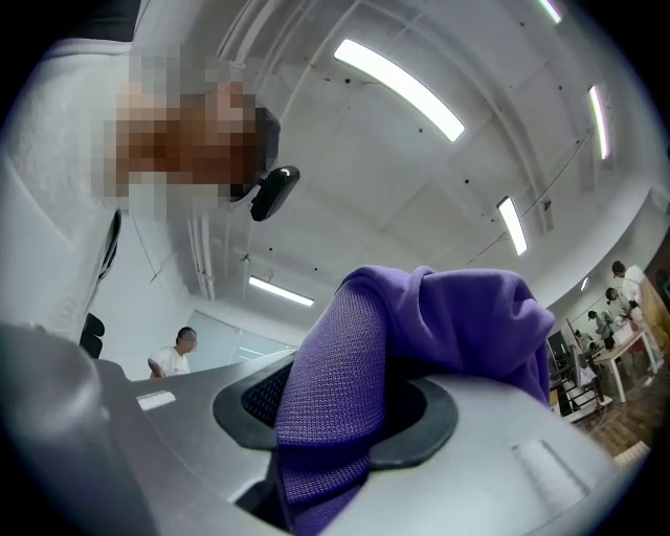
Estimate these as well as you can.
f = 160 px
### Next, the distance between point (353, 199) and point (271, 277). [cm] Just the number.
249.7

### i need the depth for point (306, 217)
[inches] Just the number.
101.4

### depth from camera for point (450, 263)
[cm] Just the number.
300.5

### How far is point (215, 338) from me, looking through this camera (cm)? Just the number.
256.2

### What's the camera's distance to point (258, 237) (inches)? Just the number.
114.2

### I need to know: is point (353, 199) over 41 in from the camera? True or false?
true

